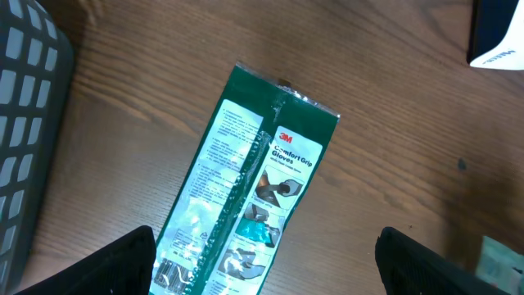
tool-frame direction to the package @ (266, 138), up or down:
down
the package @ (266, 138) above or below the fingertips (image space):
above
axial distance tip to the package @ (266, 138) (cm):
20.9
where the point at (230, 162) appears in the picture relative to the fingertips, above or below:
above
